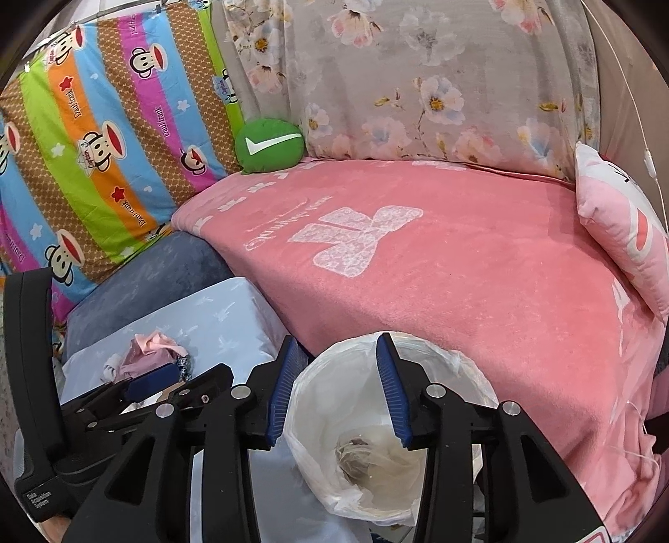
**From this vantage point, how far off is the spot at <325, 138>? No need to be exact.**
The spot at <325, 138> sits about 104 centimetres away.

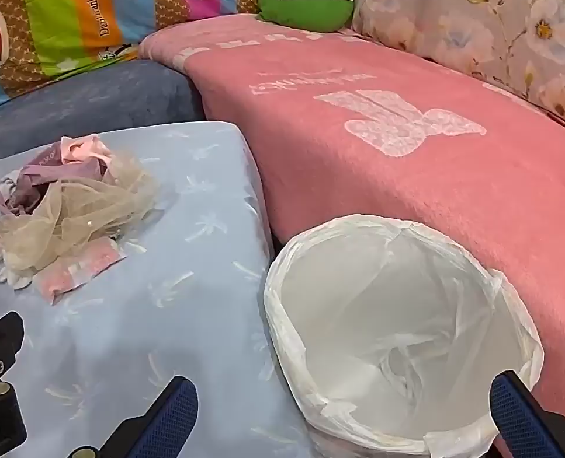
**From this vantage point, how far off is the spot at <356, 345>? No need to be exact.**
The spot at <356, 345> sits about 47 centimetres away.

